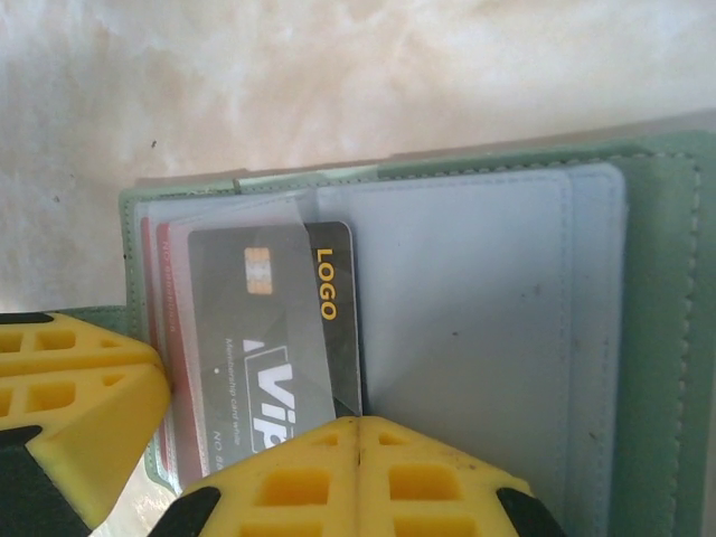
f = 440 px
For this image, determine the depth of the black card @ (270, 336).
4.1 inches.
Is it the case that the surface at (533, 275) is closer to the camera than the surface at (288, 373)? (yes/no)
Yes.
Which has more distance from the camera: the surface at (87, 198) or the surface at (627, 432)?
The surface at (87, 198).
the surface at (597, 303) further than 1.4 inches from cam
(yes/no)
Yes.
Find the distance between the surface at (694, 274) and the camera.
2.6 inches.
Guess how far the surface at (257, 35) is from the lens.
4.4 inches.
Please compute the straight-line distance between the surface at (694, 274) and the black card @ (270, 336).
3.3 inches.
